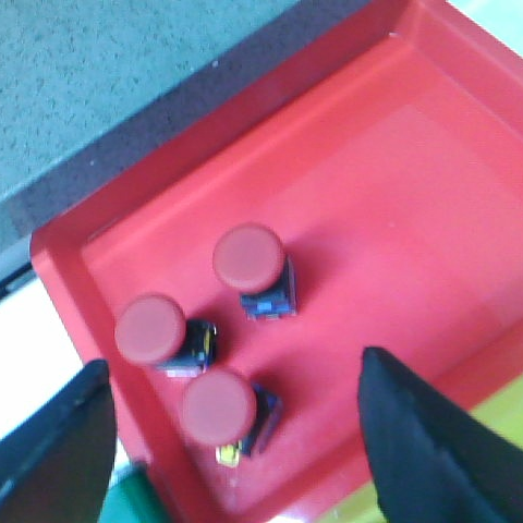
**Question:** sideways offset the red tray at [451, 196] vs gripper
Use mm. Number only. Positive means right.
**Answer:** 135

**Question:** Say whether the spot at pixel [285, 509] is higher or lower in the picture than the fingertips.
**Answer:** lower

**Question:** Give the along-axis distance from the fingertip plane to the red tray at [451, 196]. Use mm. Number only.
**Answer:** 233

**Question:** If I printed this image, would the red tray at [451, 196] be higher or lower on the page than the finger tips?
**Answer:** higher

